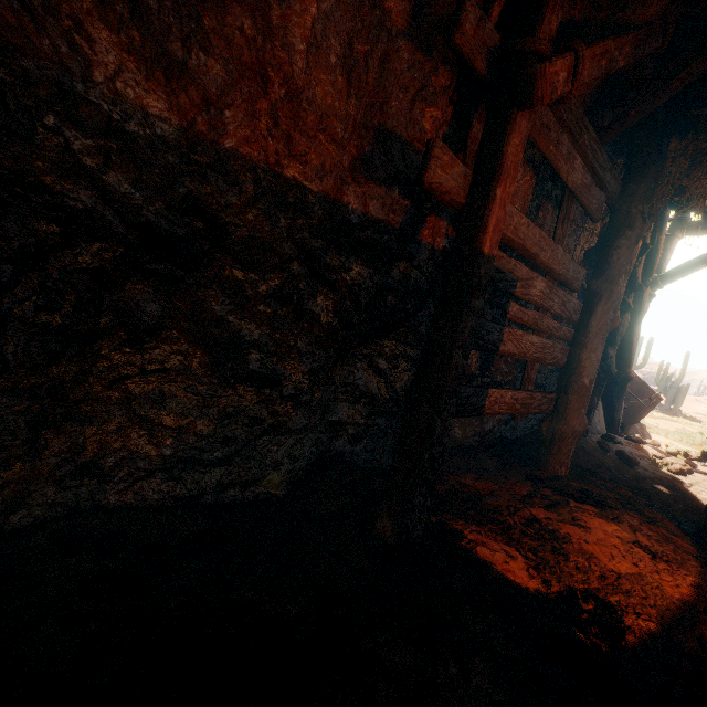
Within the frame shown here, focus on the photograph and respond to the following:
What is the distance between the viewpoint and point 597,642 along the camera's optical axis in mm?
1856

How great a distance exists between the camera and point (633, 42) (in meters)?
2.30

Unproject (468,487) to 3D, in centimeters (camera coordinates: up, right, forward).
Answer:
(-130, 111, 341)

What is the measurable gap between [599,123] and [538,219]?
91 cm

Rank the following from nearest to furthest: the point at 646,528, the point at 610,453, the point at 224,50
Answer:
the point at 224,50 < the point at 646,528 < the point at 610,453

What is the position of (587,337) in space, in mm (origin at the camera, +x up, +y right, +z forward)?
(170, 2486, 3762)

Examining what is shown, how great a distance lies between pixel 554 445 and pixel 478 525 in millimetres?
1746

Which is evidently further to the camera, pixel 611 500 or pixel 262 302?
pixel 611 500

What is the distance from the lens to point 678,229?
22.4ft

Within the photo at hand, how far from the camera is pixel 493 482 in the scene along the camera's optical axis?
3590mm

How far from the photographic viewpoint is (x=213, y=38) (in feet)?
5.05

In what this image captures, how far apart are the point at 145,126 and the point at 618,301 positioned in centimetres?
427

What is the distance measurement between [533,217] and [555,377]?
2.62m

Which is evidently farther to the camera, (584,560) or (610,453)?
(610,453)

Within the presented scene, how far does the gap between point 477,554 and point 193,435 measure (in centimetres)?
201

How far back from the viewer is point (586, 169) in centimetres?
308

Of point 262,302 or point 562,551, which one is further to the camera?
point 562,551

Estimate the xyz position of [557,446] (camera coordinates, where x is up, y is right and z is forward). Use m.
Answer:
(-1.03, 2.24, 3.88)

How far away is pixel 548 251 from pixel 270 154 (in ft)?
7.87

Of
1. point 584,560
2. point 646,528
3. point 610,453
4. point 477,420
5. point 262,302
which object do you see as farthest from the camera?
point 610,453

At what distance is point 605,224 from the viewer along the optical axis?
15.0 ft

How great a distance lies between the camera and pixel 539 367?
16.4 feet

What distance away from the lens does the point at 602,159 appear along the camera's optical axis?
3.25m
